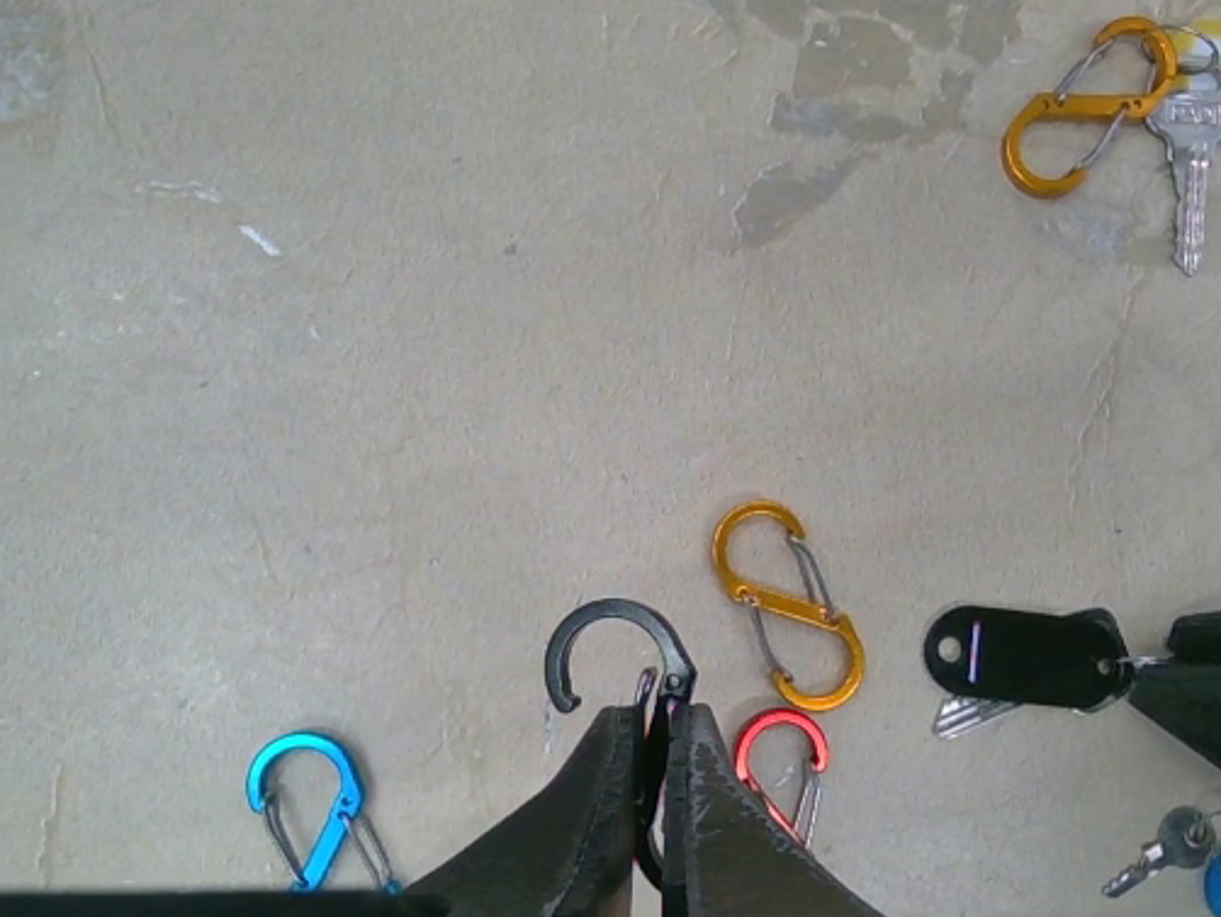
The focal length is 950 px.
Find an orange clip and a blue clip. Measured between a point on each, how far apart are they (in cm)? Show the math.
Orange clip: pixel (1051, 108), depth ~ 22.7 cm
Blue clip: pixel (344, 820), depth ~ 20.1 cm
Gap in the image plane ~ 23.0 cm
Depth gap = 22.7 - 20.1 = 2.6 cm
Straight-line distance = sqrt(gap in the image plane**2 + depth gap**2) = sqrt(23.0**2 + 2.6**2) = 23.1 cm
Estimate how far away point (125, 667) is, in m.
0.20
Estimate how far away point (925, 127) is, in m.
0.23
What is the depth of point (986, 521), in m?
0.23
